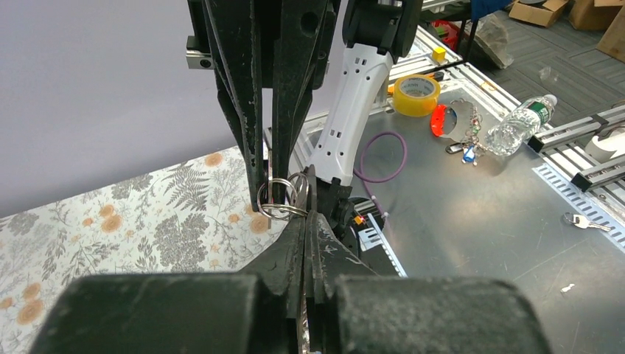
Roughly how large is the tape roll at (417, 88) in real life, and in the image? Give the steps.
Actual size ≈ 9.7 cm
Edge pixels: (394, 92), (437, 98)
Size in pixels = sqrt((437 - 394)^2 + (98 - 92)^2) = 43 px
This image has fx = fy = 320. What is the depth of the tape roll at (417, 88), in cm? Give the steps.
Depth = focal length * actual size / size in pixels = 320 * 9.7 / 43 = 72.2 cm
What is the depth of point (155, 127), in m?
0.65
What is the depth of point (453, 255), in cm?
52.2
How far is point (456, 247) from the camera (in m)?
0.53
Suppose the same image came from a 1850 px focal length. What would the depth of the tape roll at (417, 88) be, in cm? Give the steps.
Depth = focal length * actual size / size in pixels = 1850 * 9.7 / 43 = 417.3 cm
